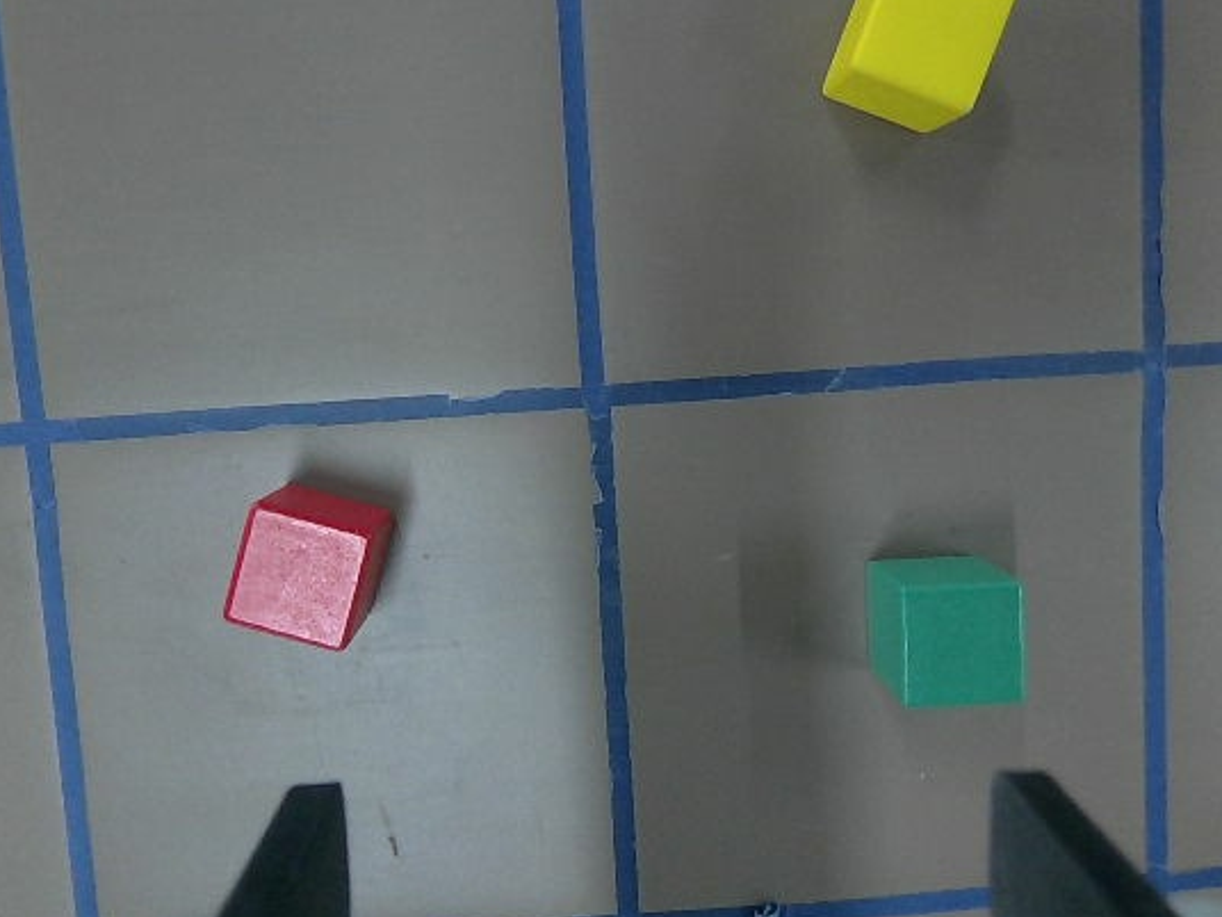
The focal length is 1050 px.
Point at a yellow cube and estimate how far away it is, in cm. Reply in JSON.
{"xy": [929, 17], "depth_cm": 39.1}
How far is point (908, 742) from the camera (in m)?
0.472
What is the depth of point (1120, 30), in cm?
44.4
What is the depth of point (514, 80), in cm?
44.0
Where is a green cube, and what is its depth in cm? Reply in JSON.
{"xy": [944, 617], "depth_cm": 41.5}
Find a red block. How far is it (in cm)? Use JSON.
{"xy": [311, 555], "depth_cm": 40.9}
